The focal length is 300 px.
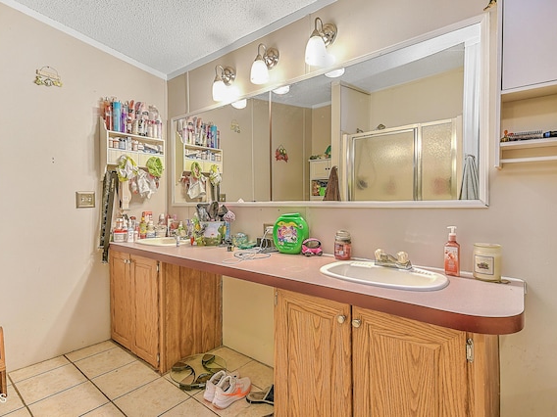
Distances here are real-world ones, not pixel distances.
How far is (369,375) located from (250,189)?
1497 mm

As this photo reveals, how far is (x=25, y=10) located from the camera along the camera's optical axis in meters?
2.03

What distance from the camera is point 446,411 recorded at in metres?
0.98

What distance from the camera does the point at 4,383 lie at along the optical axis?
5.80 ft

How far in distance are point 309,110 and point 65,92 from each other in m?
1.90

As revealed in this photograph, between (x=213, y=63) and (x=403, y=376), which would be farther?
(x=213, y=63)

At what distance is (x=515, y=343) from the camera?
1.27 m

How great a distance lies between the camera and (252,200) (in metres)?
2.26

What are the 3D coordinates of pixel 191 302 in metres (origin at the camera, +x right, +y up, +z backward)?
(-0.65, -0.70, -2.18)

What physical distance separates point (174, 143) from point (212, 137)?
53 cm

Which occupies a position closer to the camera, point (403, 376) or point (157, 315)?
point (403, 376)

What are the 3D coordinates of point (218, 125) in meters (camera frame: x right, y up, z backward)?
(-0.51, 0.70, -2.50)

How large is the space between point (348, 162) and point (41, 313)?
2449 mm

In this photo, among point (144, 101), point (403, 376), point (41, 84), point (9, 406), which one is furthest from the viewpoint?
point (144, 101)

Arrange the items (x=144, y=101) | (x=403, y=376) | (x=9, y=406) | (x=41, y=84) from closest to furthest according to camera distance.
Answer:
(x=403, y=376) < (x=9, y=406) < (x=41, y=84) < (x=144, y=101)

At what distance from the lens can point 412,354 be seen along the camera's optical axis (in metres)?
1.04

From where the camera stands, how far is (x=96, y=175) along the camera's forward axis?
243 cm

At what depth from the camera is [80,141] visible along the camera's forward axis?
2.34m

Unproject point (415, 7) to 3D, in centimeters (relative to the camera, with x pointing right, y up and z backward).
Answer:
(68, 100, -149)

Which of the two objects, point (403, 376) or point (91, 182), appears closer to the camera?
point (403, 376)

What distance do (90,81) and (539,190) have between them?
2992 millimetres

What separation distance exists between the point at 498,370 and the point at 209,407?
147 centimetres

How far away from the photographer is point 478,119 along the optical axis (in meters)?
1.34
